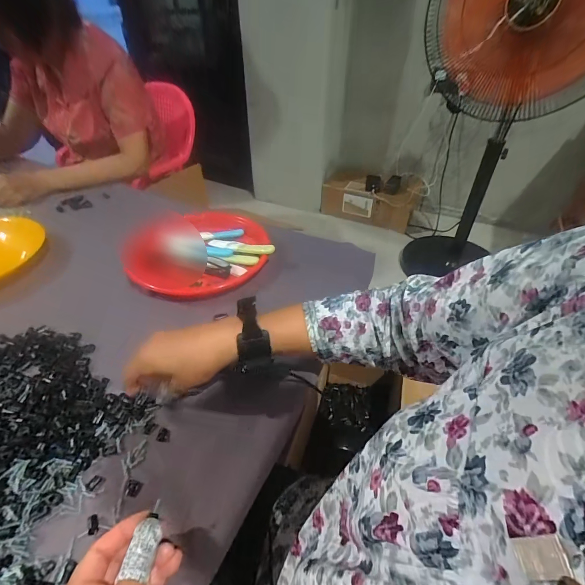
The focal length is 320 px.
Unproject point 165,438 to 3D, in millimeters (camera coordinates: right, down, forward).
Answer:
(-145, 167, 369)

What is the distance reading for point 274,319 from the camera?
36.5 centimetres

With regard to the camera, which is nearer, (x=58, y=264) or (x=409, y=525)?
(x=409, y=525)

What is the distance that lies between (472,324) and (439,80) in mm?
1774

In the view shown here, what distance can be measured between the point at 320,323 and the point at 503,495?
0.219m

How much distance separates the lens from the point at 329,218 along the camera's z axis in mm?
1857

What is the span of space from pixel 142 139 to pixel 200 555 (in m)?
0.981

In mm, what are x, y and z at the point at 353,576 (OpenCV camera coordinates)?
(37, 171, 195)

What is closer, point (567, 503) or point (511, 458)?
point (567, 503)

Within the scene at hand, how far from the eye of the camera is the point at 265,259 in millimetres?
597

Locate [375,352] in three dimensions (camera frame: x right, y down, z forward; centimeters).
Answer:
(9.5, 6.9, 37.4)

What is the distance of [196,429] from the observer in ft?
1.250

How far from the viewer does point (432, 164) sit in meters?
1.744

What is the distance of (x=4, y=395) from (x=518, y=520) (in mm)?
526

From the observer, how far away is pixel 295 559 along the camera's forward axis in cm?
30.6

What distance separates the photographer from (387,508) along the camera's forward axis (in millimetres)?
208

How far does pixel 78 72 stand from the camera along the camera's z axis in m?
0.868

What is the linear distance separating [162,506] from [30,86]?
121.4cm

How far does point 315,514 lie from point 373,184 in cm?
191.6

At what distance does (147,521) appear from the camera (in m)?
0.271

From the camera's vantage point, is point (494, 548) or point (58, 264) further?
point (58, 264)

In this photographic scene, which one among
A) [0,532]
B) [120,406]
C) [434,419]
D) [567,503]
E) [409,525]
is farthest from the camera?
[120,406]

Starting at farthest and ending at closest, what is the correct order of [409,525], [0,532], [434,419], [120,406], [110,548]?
1. [120,406]
2. [0,532]
3. [110,548]
4. [434,419]
5. [409,525]
